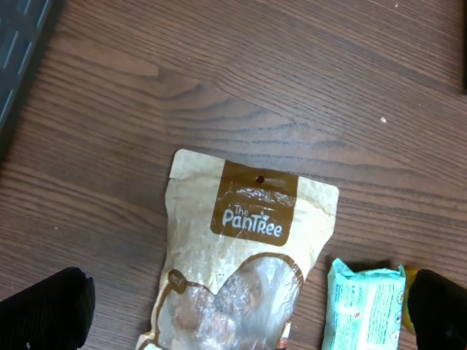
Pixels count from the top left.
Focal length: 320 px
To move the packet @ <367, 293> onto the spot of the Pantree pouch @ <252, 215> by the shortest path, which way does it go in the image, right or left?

left

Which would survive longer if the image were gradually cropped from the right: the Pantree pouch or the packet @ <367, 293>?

the Pantree pouch

